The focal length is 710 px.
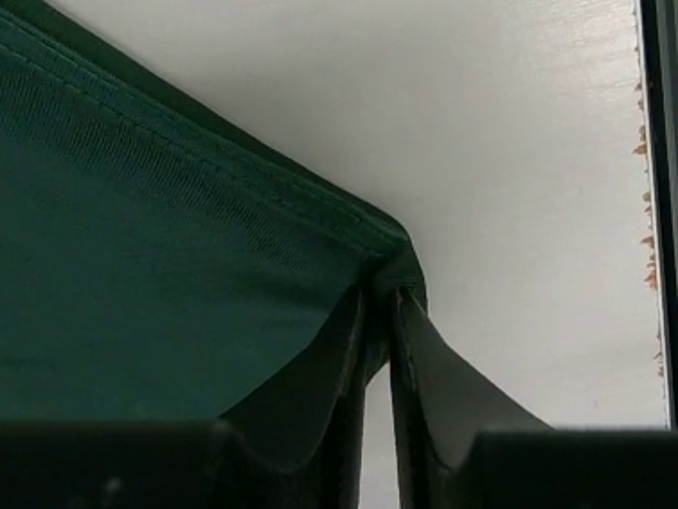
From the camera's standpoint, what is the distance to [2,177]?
0.135 m

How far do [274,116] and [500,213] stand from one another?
4.9 cm

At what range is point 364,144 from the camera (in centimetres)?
13.4

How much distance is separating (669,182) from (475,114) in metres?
0.042

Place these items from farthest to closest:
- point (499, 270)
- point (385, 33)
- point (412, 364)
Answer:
1. point (499, 270)
2. point (385, 33)
3. point (412, 364)

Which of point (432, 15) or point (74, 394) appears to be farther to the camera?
point (74, 394)

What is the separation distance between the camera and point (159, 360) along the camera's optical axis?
161mm

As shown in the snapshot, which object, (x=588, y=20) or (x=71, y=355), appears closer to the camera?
(x=588, y=20)

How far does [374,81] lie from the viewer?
0.127m

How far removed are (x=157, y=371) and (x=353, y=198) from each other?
2.43 inches

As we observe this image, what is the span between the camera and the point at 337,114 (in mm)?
131

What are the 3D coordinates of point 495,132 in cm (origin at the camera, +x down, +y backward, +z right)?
(-2.3, -13.1, 3.0)

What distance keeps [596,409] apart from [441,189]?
0.238ft

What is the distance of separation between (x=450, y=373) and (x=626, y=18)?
7.0 centimetres

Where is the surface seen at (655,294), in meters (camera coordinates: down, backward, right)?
(0.009, -0.149, 0.069)

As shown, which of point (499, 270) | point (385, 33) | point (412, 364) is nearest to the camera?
point (412, 364)

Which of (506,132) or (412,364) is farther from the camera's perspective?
(506,132)

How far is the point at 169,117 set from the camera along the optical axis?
0.420 ft

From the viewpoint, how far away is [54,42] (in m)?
0.121

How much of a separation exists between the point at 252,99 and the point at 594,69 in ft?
0.205

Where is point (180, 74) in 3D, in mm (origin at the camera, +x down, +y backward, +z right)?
(-33, -128, -28)

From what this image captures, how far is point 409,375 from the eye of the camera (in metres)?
0.098

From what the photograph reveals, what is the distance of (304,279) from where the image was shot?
145 mm
